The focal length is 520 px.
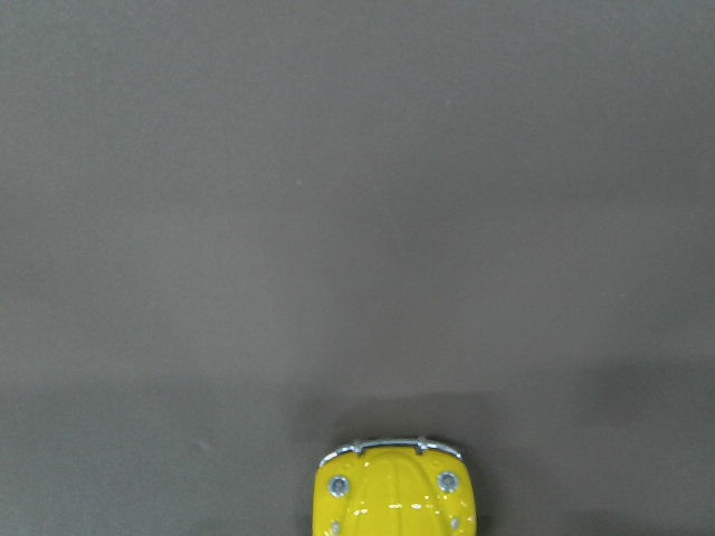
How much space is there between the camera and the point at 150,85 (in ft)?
0.47

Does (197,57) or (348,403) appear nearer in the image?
(197,57)

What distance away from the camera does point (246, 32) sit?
0.14 meters

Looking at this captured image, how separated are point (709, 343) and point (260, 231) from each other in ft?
0.48

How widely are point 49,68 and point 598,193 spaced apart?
160 millimetres

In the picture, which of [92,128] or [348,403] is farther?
[348,403]

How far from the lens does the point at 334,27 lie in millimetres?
142

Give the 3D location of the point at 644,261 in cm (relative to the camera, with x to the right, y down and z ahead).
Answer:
(8.9, -0.3, 16.1)

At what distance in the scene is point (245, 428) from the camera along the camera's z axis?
16.7 centimetres

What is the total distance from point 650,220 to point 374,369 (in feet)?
0.32

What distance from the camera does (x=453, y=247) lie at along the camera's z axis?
15.7 centimetres

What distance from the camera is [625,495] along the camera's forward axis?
17.8 centimetres

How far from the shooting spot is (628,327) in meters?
0.17

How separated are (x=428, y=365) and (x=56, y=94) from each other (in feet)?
0.44

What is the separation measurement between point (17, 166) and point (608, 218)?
0.569 ft

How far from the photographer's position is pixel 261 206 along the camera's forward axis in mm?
152

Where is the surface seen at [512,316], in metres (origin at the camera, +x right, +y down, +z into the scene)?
(0.048, 0.015, 0.162)

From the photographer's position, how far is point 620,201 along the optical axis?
15.6 centimetres

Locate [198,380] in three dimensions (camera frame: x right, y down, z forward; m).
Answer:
(-0.050, 0.034, 0.162)

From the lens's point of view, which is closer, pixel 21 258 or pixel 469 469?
pixel 21 258

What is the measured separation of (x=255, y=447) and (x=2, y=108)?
124 mm
